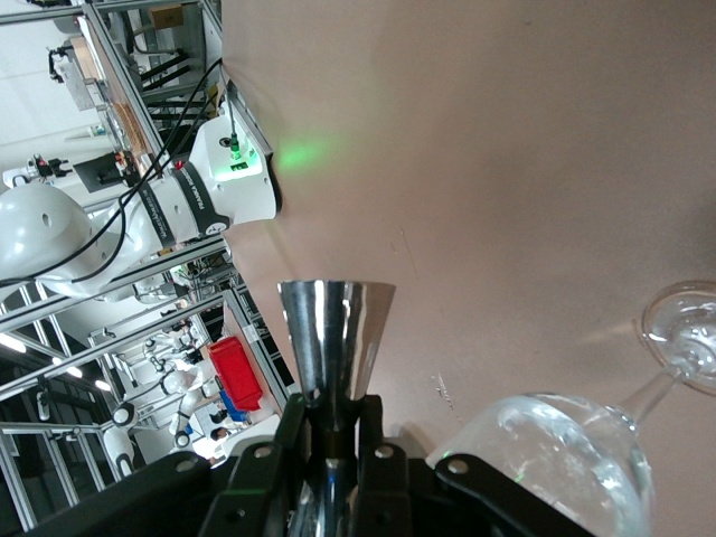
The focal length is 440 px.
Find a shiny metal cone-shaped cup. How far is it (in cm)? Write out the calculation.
Position in the image: (337, 319)
Endpoints: (330, 430), (337, 281)
Size in the image = √((337 - 330)² + (430 - 281)²) = 149 px
True size ≈ 4.9 cm
Distance from the camera = focal length × true size / size in the image = 440 × 4.9 / 149 = 14.5 cm
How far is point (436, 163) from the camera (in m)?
0.371
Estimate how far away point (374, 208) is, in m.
0.497
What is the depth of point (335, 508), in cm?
13.8
